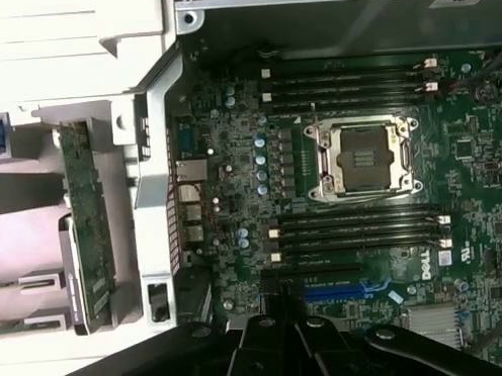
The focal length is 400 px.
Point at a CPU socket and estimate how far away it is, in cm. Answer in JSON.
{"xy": [362, 151], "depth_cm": 35.3}
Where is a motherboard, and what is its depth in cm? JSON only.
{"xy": [350, 181], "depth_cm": 35.3}
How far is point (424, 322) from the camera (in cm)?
35.0
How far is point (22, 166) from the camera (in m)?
0.36
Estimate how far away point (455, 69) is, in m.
0.36
